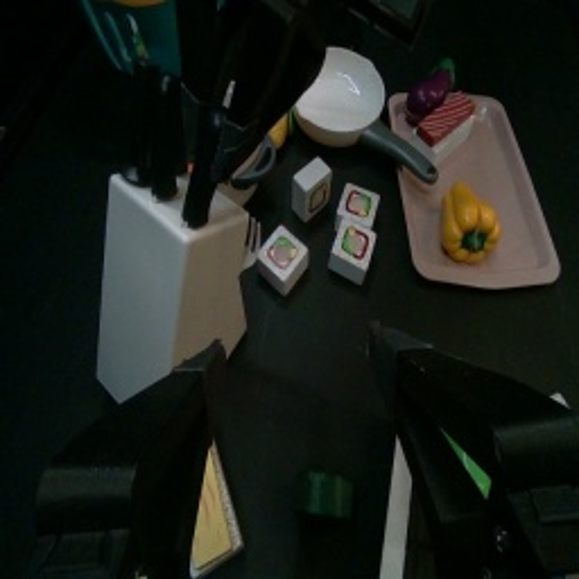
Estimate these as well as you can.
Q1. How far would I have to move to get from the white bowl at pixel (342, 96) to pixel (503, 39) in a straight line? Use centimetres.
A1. About 28.0cm apart.

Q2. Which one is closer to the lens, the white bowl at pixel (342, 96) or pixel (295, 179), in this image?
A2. Pixel (295, 179) is closer.

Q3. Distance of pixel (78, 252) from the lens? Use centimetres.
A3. Around 35.4cm.

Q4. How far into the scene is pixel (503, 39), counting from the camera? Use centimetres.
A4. 52.7cm.

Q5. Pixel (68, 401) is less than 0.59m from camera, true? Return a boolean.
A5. True

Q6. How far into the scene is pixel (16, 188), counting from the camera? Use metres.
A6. It's 0.388m away.

